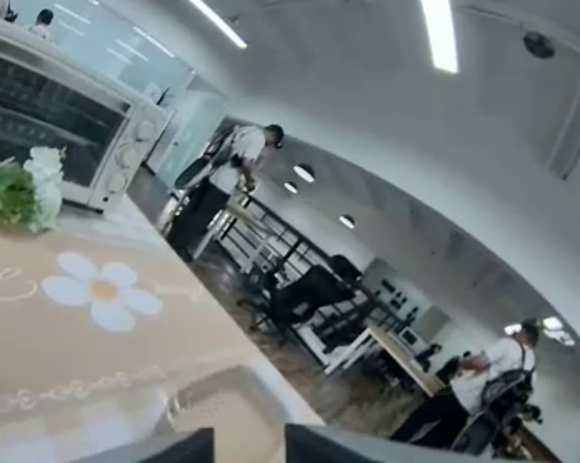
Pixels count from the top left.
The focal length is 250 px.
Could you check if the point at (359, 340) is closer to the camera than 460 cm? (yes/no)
Yes.
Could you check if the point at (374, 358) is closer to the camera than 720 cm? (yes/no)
Yes.
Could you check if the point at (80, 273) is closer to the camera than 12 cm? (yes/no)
No.
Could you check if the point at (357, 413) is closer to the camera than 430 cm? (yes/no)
Yes.
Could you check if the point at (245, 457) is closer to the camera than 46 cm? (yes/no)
Yes.
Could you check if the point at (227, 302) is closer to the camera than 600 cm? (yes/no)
Yes.
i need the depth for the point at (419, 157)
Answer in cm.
295 cm.
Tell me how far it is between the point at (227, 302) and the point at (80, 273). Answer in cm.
214 cm.
